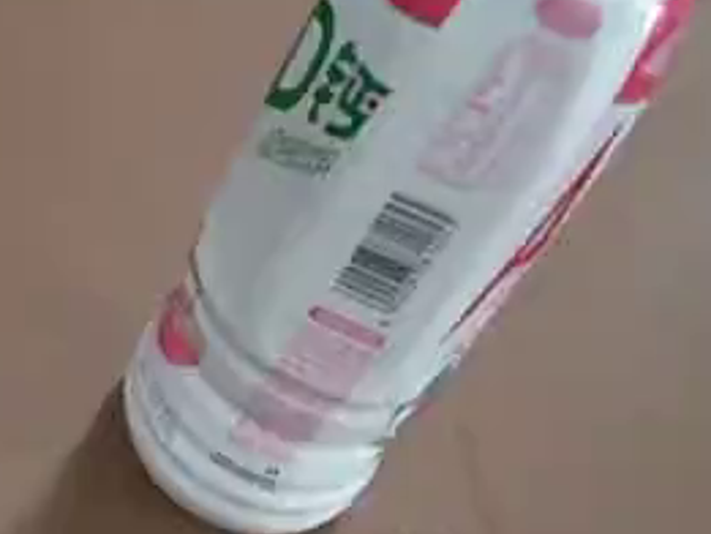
Prompt: Is the slim white plastic drink bottle at pixel (429, 134) nearer the camera than the spot at (491, 284), or is it the reverse?
Response: the slim white plastic drink bottle at pixel (429, 134)

Prompt: If you measured from the camera, would the spot at (121, 39) or the spot at (693, 232) be closer?
Response: the spot at (121, 39)

Prompt: Which object, the spot at (529, 390) or the spot at (649, 121), has more distance to the camera?
Response: the spot at (649, 121)

Prompt: For this image, is the spot at (55, 347) less than 50 centimetres away from the camera? Answer yes or no.
Response: yes

Prompt: Where along the depth axis is the spot at (396, 189), counting from the camera, in cm? Spell it out.
Response: nineteen centimetres

Prompt: Please determine how far apart the slim white plastic drink bottle at pixel (429, 134) and the spot at (55, 347) are. Measure in cm. Spell it out.
Response: thirteen centimetres

Prompt: Measure the spot at (529, 390) to the spot at (121, 39), straight line. Measure in cm. Spell it out.
Response: nineteen centimetres

